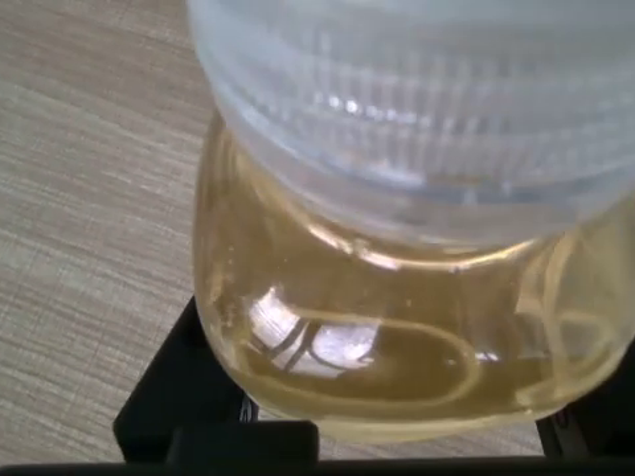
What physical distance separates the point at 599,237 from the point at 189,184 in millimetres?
203

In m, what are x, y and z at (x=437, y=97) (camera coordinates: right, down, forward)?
(0.068, -0.080, 0.240)

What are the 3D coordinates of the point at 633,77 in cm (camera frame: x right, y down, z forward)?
(17.8, -9.1, 23.0)

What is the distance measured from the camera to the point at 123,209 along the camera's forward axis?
0.219m

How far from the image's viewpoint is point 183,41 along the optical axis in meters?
0.243

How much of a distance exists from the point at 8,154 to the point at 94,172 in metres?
0.048

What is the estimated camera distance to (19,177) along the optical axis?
8.92 inches

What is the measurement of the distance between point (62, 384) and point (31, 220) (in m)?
0.083

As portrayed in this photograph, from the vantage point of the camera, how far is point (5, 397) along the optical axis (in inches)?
7.84

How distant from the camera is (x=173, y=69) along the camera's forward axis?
0.239m

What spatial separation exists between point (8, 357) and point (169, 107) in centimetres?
14.3

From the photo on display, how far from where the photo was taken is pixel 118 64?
0.793 feet

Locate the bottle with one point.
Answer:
(409,291)

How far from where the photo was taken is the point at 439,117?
24.0 centimetres

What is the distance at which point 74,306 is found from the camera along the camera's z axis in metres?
0.208
